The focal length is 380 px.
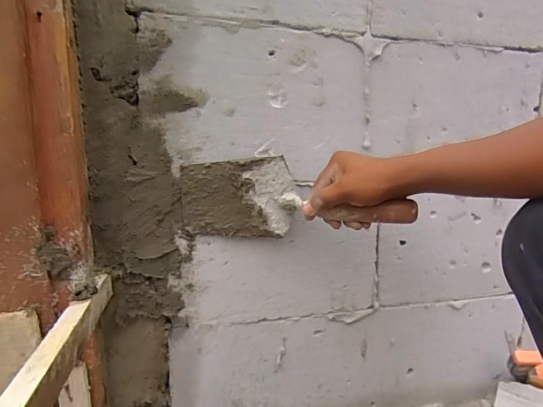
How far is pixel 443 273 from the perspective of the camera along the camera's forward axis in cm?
60.2

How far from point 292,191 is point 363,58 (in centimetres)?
20.9

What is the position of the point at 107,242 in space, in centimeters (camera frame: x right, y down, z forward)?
(-20.7, 4.9, 49.7)

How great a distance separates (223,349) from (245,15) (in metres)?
0.451

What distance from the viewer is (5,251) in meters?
0.425

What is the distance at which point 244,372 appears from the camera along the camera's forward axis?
56.2cm

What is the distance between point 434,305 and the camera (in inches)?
24.00

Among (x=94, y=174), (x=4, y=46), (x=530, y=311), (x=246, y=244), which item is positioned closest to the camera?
(x=530, y=311)

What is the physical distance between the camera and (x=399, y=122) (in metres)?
0.546

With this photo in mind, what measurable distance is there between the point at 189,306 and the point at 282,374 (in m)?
0.179

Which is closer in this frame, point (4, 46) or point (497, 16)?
point (4, 46)

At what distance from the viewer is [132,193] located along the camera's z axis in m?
0.488

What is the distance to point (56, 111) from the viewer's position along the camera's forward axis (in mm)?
420

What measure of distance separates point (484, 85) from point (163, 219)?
51.6cm

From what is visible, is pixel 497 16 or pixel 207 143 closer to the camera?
pixel 207 143

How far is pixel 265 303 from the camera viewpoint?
54.7 cm

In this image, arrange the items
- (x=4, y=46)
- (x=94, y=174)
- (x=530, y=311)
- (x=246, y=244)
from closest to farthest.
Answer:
1. (x=530, y=311)
2. (x=4, y=46)
3. (x=94, y=174)
4. (x=246, y=244)

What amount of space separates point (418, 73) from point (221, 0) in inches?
11.43

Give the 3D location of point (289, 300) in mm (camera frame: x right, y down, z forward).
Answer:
(27, 142, 553)

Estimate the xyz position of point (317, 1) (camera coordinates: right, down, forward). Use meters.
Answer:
(0.061, -0.264, 0.490)

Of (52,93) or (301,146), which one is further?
(301,146)

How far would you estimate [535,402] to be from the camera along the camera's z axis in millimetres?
579

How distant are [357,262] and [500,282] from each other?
0.280 metres
